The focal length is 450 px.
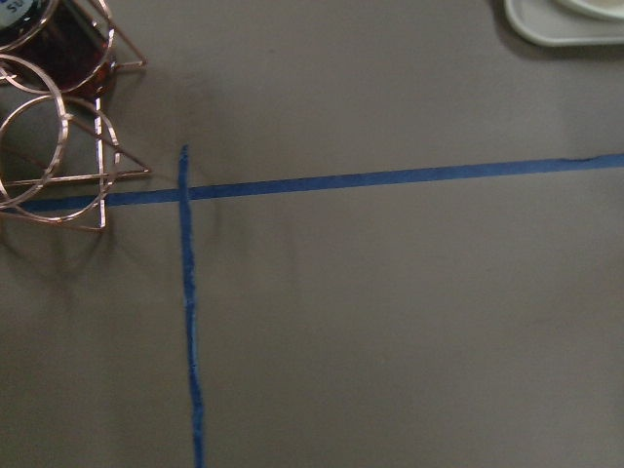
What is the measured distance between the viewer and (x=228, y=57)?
36.5cm

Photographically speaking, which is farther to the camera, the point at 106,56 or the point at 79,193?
the point at 79,193

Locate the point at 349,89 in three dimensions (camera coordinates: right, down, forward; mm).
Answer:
(29, -116, 356)

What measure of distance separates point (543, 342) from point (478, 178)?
13.0cm

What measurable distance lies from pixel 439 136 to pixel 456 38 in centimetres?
8.1

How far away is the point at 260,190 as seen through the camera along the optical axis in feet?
1.15

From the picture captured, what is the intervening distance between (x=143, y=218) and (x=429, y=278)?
22.4 centimetres

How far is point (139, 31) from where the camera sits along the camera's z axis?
0.37 meters

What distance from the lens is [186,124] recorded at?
360mm

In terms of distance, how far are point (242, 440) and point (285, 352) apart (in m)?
0.07

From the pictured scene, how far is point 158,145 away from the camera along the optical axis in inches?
14.17

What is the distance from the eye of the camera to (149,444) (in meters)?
0.34

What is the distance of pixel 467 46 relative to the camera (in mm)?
354

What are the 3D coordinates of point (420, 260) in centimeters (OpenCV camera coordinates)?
(8.1, 1.8, 34.1)

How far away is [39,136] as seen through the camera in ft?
1.20

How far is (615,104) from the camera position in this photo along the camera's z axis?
34.4 centimetres

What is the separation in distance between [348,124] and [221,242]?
134 millimetres

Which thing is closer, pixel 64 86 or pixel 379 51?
pixel 64 86

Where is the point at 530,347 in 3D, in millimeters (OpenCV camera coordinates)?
(160, 81, 331)

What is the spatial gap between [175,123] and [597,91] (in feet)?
1.08

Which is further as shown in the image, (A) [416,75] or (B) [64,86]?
(A) [416,75]
